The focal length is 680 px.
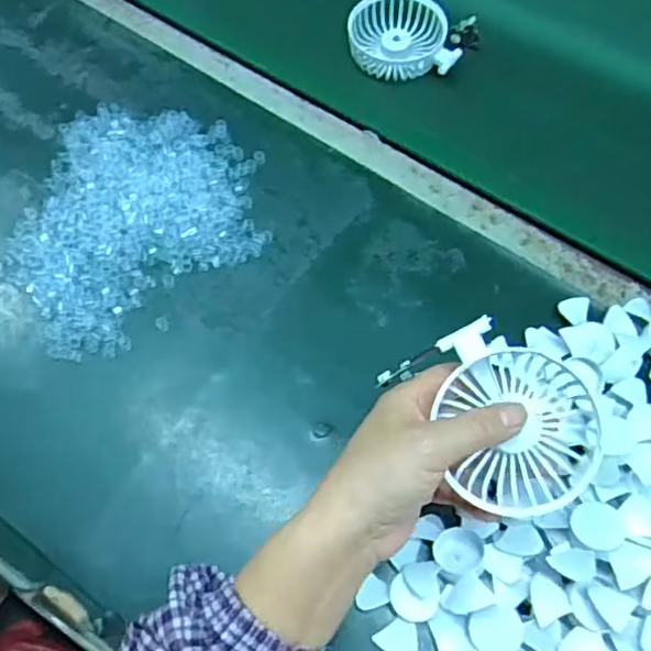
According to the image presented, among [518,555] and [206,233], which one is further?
[206,233]

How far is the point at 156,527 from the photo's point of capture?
0.469m

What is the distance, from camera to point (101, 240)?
548mm

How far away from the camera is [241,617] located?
0.336m

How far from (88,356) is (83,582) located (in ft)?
0.529

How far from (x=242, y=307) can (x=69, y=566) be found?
0.219 m

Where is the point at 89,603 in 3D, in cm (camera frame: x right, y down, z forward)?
(-15.5, 18.2, 44.4)

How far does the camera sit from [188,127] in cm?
59.9

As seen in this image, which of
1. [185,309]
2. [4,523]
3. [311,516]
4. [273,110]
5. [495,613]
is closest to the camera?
[311,516]

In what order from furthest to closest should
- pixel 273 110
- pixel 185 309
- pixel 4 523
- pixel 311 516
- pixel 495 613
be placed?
pixel 273 110 > pixel 185 309 > pixel 4 523 > pixel 495 613 > pixel 311 516

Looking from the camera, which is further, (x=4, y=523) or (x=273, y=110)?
(x=273, y=110)

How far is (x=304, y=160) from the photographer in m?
0.588

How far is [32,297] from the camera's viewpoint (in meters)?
0.530

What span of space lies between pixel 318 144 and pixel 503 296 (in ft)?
0.688

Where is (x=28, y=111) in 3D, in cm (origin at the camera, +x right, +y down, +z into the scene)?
(-27.5, -19.8, 62.8)

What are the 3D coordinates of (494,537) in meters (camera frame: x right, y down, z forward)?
(0.107, 0.134, 0.429)

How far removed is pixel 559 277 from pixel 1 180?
18.84 inches

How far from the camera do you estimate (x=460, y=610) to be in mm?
416

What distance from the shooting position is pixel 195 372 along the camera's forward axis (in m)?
0.509

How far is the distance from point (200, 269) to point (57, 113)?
225mm

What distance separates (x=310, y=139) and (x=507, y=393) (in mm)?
313

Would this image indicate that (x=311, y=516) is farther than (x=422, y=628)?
No

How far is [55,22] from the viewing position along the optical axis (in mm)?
674
